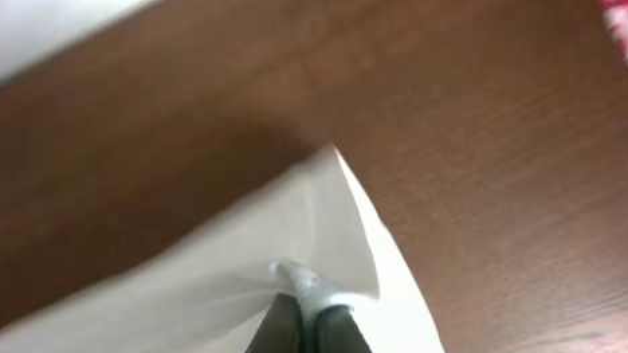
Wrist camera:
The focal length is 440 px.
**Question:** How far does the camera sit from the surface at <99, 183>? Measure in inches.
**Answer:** about 14.8 in

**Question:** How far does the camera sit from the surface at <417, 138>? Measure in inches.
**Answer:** about 14.3 in

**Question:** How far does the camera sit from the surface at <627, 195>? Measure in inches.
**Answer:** about 13.8 in

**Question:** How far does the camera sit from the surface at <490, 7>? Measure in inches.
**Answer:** about 14.5 in

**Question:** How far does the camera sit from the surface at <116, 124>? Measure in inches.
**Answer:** about 14.9 in

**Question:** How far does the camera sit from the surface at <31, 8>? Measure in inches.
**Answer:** about 12.9 in

